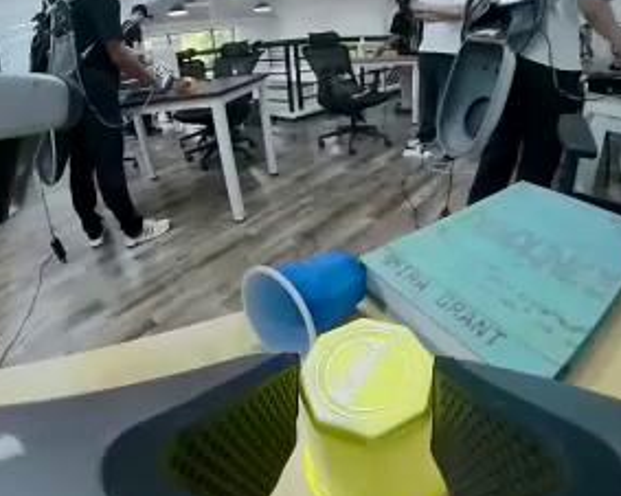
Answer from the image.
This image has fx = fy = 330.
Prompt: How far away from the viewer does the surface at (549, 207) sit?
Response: 29.2 centimetres

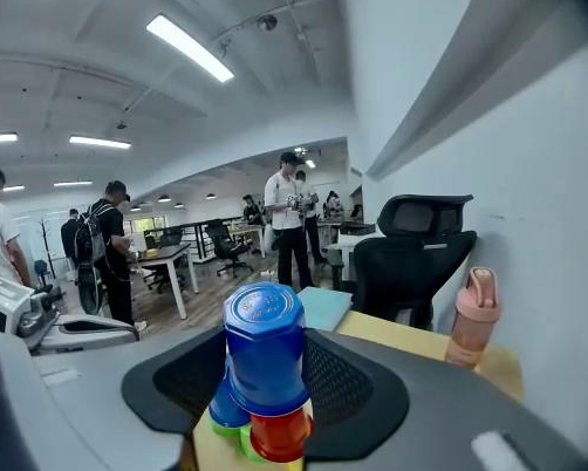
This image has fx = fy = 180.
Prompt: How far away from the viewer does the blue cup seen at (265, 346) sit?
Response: 8.3 centimetres

